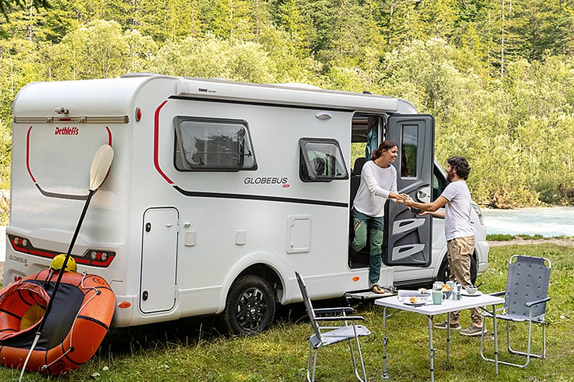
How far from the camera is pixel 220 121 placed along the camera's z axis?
681 cm

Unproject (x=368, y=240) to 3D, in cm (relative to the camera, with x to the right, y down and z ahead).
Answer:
(79, 49, 807)

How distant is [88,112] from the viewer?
6464 mm

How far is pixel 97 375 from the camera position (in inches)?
234

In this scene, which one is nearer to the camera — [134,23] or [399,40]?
[134,23]

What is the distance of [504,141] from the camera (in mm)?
34288

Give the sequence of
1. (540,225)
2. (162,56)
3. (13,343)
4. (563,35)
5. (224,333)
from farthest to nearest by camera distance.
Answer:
(563,35) > (162,56) > (540,225) > (224,333) > (13,343)

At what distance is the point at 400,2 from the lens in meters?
56.0

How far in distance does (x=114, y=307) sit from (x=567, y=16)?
52.7 metres

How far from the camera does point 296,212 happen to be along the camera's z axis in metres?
7.43

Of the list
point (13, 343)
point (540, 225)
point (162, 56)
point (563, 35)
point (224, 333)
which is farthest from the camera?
point (563, 35)

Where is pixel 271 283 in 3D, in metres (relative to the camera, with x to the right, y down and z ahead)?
(-0.14, 0.83, 7.37)

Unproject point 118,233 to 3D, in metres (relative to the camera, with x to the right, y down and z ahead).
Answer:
(-1.28, 0.32, 6.17)

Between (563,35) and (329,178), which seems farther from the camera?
(563,35)

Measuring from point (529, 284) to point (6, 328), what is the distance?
417cm

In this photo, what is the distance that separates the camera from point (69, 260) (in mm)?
6272

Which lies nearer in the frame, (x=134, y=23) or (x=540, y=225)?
(x=540, y=225)

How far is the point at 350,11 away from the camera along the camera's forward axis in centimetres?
5223

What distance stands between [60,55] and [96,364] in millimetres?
33321

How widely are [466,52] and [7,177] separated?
35318 millimetres

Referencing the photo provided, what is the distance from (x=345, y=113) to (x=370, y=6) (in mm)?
48997

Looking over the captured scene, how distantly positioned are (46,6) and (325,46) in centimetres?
4746

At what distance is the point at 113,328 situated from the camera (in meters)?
6.90
